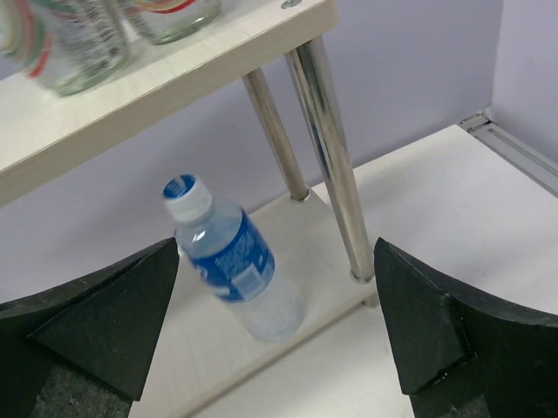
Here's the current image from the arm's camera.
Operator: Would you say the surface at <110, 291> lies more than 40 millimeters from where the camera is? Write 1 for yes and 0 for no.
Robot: 1
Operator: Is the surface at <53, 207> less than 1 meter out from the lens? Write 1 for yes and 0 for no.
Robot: 1
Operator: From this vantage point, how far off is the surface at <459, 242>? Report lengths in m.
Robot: 0.441 meters
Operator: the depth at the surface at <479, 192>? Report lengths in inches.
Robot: 19.1 inches
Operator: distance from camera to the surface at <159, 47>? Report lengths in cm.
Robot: 19.8 centimeters
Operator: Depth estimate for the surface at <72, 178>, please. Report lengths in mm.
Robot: 479 millimeters
